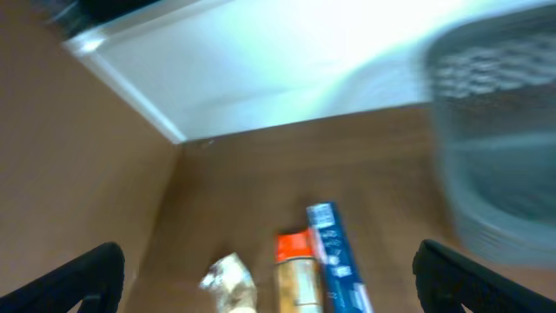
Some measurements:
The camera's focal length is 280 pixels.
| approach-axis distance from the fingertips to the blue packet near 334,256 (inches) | 11.4 |
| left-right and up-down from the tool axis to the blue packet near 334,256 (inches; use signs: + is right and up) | [3.8, -11.5] |
